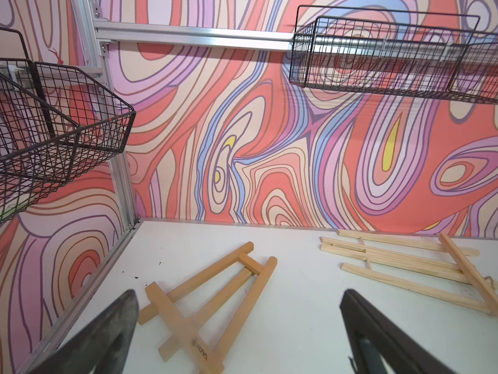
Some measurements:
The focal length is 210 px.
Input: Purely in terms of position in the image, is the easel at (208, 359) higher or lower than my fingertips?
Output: Lower
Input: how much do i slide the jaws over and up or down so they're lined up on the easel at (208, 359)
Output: 4.5 centimeters to the left; 25.4 centimeters down
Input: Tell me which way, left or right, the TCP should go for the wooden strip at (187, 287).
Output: Left
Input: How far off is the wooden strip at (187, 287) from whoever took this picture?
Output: Roughly 42.5 centimeters
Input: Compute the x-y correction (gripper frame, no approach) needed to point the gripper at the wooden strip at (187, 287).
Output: 10.6 centimeters to the left; 28.0 centimeters down
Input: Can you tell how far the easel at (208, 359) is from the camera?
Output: Roughly 29.7 centimeters
